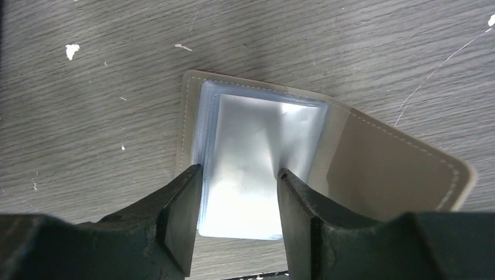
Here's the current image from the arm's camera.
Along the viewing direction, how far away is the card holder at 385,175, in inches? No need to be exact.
4 inches

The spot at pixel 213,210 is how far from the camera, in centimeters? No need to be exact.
17 centimeters

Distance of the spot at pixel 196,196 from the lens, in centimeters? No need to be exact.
13 centimeters

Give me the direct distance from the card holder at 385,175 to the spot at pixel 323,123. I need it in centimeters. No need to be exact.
5 centimeters

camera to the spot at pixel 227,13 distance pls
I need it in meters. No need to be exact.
0.13 meters

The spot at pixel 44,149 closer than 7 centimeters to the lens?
no

